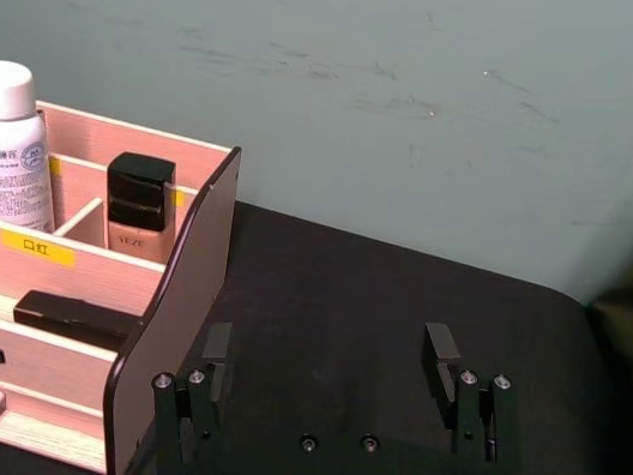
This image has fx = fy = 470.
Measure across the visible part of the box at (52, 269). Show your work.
Actual size ≈ 23.2 cm
Opposite edges: (10, 443), (90, 115)
Size in pixels = √((90 − 10)² + (443 − 115)²) = 338 px
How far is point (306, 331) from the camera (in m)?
0.402
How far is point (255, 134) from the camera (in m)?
0.538
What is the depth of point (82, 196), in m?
0.343
